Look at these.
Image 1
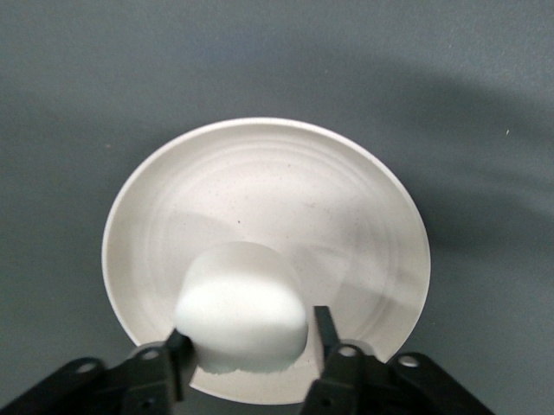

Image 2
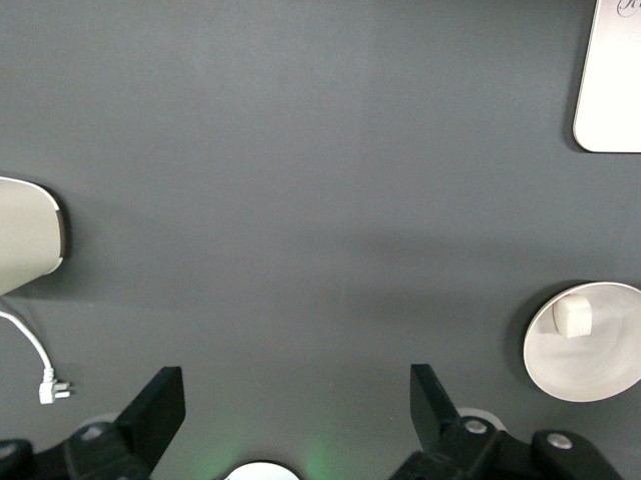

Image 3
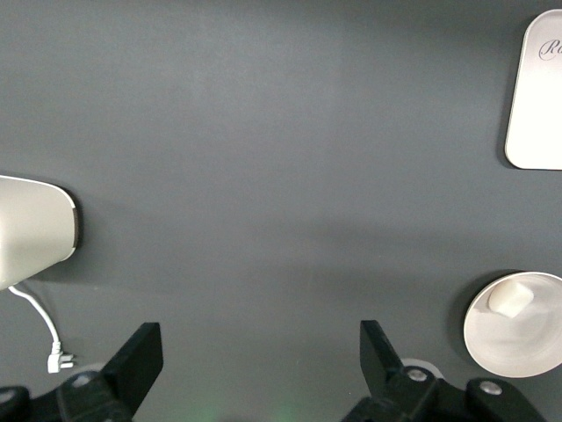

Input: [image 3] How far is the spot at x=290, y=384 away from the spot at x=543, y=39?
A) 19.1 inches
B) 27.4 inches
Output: B
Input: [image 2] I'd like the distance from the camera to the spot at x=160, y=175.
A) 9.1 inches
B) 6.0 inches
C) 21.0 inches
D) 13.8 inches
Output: C
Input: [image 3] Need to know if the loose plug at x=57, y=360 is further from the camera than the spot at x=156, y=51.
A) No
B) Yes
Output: B
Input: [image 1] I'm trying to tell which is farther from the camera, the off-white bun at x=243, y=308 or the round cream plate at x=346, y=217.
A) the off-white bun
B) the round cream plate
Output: B
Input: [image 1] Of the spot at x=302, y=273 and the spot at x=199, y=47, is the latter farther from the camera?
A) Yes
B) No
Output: B
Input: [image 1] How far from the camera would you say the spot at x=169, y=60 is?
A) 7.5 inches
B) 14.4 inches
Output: A
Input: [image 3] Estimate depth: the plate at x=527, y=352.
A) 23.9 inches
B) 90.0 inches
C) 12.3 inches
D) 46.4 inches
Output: A
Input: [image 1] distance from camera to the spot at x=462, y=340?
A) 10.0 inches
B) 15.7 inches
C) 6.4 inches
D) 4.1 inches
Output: A
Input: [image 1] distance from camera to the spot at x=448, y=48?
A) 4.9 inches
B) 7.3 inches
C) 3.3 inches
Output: B
